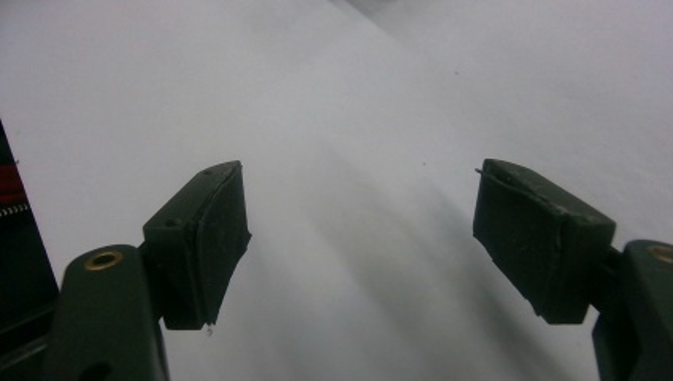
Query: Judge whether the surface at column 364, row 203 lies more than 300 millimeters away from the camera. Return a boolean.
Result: False
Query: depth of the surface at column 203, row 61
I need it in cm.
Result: Roughly 17.7 centimeters.
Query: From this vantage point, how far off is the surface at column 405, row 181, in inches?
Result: Roughly 5.2 inches.
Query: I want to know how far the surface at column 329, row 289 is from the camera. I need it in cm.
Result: Roughly 12.3 centimeters.
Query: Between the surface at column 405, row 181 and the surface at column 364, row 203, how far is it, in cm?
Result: Roughly 1.8 centimeters.
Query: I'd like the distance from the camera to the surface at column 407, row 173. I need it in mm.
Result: Roughly 132 millimeters.
